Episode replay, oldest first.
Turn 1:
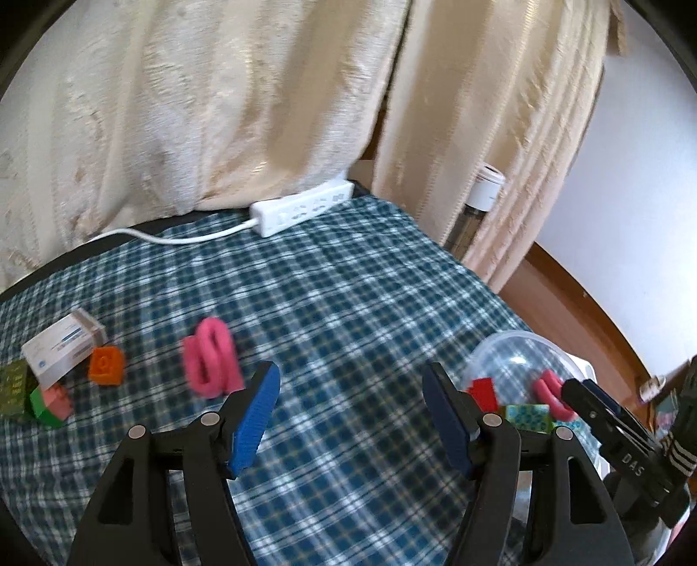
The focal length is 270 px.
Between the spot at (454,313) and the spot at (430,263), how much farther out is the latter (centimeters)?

6.0 cm

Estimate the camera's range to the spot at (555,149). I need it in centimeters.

74.8 cm

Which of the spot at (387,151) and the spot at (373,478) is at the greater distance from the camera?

the spot at (387,151)

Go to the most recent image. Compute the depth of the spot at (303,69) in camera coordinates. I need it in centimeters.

28.1 cm

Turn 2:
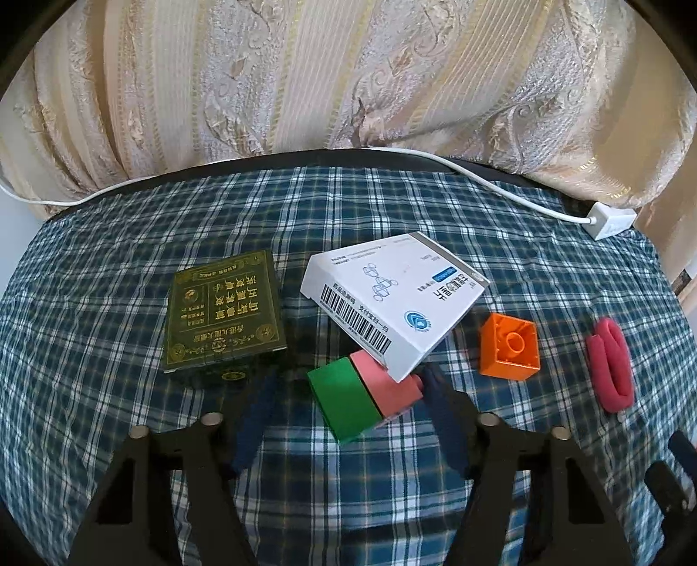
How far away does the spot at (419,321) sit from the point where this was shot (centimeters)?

10.2 cm

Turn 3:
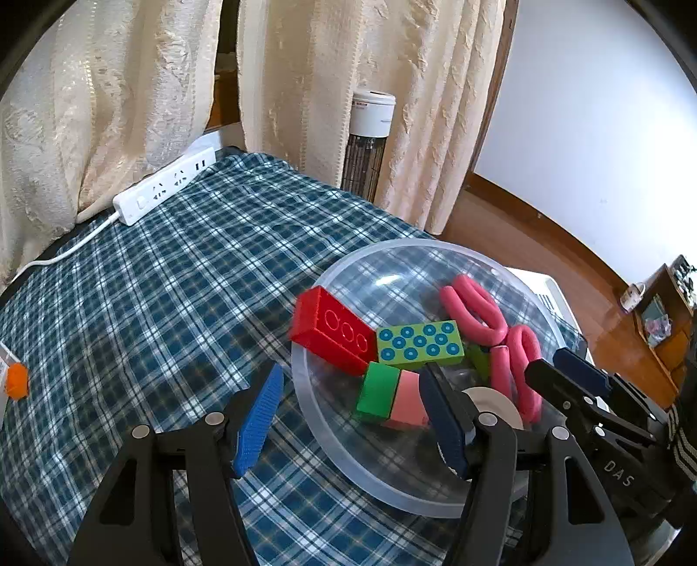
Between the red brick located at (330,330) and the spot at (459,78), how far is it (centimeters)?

112.9 cm

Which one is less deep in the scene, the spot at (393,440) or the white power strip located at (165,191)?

the spot at (393,440)

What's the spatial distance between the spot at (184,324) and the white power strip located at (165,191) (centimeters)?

24.7 cm

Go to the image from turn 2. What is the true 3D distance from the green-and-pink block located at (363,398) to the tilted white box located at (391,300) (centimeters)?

4.1 cm

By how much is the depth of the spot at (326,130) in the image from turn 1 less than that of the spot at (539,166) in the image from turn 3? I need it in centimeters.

139.0 cm

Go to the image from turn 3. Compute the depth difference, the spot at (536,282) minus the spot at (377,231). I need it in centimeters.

18.8 cm

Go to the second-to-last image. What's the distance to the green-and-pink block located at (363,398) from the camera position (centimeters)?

10.2 cm

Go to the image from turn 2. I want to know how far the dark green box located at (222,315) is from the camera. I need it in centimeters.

12.1 cm

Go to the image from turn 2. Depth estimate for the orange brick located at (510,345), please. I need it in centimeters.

13.5 cm

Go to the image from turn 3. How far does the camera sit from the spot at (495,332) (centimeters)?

18.0 cm

